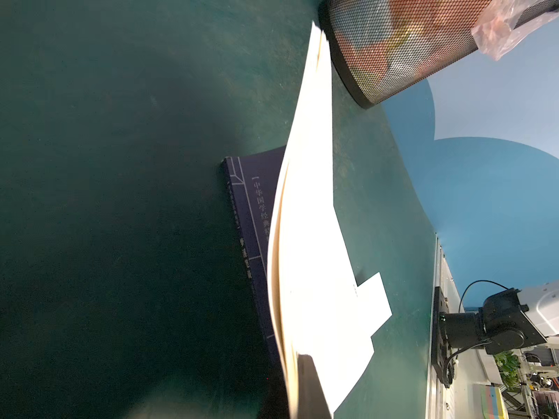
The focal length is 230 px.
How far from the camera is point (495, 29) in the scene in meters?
0.27

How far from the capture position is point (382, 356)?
9.87 inches

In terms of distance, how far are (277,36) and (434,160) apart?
492 millimetres

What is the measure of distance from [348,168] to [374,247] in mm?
105

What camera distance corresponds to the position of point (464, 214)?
579 millimetres

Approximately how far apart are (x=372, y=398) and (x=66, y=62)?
1.048 feet

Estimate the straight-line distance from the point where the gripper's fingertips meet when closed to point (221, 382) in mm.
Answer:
61

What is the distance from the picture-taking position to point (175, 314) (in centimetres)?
12.0

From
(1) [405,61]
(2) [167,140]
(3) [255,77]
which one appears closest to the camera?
(2) [167,140]

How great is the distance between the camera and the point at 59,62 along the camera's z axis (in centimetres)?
11.4

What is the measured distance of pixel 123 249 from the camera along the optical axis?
113mm

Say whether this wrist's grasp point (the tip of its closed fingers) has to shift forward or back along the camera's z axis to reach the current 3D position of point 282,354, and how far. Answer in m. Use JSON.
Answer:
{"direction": "back", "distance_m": 0.017}

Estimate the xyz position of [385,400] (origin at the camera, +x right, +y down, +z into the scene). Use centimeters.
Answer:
(11.4, 19.0, 23.5)

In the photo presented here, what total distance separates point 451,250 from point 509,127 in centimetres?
32.3

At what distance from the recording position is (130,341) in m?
0.11

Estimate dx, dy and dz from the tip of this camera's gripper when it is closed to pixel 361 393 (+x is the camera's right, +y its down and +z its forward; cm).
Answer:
(6.9, 10.7, 11.5)

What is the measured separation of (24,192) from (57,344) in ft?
0.18

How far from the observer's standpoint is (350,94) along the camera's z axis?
15.10 inches

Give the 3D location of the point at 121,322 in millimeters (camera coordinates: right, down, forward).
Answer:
(-67, 45, 105)

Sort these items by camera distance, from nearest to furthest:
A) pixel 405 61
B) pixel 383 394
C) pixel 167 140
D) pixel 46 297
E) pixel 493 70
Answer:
pixel 46 297, pixel 167 140, pixel 383 394, pixel 405 61, pixel 493 70

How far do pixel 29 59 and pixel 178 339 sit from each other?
0.13m

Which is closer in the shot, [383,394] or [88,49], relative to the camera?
[88,49]

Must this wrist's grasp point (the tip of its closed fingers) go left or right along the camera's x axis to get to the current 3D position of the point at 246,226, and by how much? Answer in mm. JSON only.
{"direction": "left", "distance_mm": 28}

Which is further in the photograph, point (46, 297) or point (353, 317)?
point (353, 317)

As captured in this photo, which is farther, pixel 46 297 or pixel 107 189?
pixel 107 189

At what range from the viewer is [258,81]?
21.1 cm

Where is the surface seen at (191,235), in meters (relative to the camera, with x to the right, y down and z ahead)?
(-0.048, 0.014, 0.136)
